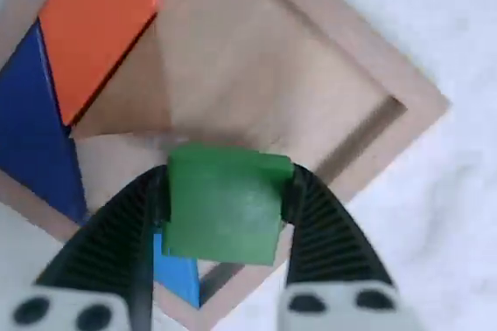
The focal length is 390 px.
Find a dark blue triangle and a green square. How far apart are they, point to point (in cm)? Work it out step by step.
Dark blue triangle: pixel (13, 127), depth ≈ 12.8 cm
Green square: pixel (226, 188), depth ≈ 12.0 cm
Offset across the image ≈ 7.1 cm
Depth offset = 12.8 - 12.0 = 0.8 cm
Total distance = √(offset across the image² + depth offset²) = √(7.1² + 0.8²) = 7.1 cm
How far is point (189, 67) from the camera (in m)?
0.12
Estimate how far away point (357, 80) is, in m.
0.13
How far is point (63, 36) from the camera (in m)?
0.12
